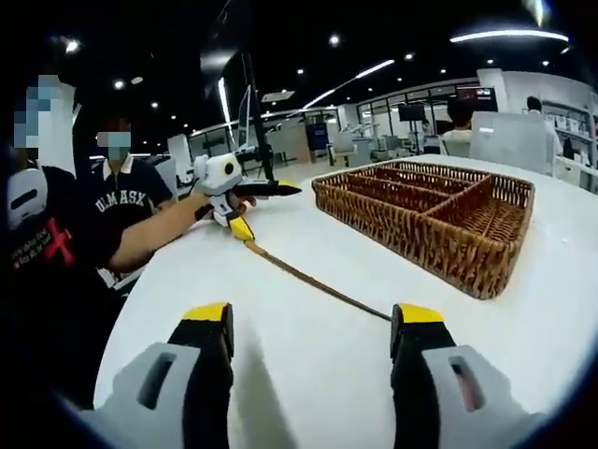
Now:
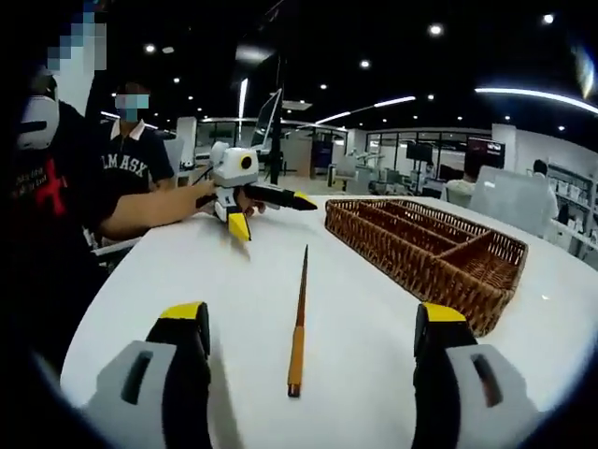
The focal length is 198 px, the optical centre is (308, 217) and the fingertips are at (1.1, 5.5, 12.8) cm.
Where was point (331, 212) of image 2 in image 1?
[318, 191]
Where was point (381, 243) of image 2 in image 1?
[367, 211]
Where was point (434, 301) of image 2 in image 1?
[431, 265]
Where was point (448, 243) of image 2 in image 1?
[440, 197]
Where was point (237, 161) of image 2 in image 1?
[221, 169]
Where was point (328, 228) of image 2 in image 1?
[319, 207]
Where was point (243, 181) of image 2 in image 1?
[230, 184]
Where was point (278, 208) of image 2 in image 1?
[267, 198]
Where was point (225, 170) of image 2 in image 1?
[211, 181]
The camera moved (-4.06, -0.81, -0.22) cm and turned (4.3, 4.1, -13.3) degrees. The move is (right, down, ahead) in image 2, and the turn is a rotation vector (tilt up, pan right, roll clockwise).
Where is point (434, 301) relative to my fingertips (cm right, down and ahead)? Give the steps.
Same point in image 1: (431, 265)
Lens distortion: too large to triangulate
Depth ≈ 15.7 cm
Right of the camera ≈ 12.9 cm
Down from the camera ≈ 8.5 cm
Offset = (right, down, depth) - fingertips = (12.9, 8.5, 15.7) - (1.1, 5.5, 12.8) = (11.8, 3.0, 2.9) cm
Is that point where the fingertips would close? no
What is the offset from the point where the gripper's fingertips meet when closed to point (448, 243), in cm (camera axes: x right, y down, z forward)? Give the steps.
Same point in image 1: (440, 197)
Lens distortion: too large to triangulate
Depth ≈ 21.9 cm
Right of the camera ≈ 19.1 cm
Down from the camera ≈ 3.6 cm
Offset = (right, down, depth) - fingertips = (19.1, 3.6, 21.9) - (1.1, 5.5, 12.8) = (18.0, -1.9, 9.1) cm
Is that point where the fingertips would close? no
